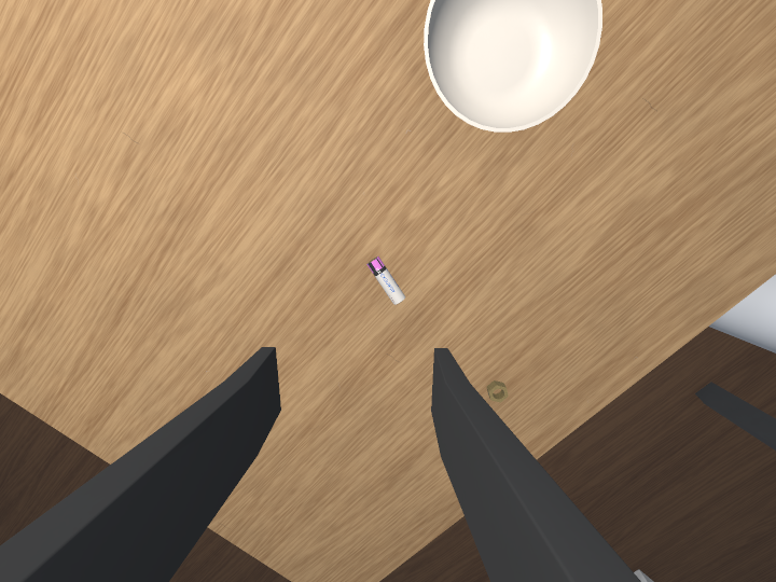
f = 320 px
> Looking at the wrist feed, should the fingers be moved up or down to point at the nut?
Down.
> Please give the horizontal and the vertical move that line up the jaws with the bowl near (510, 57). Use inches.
Right 4.5 inches; up 6.9 inches.
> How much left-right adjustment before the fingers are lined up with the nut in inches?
Right 5.2 inches.
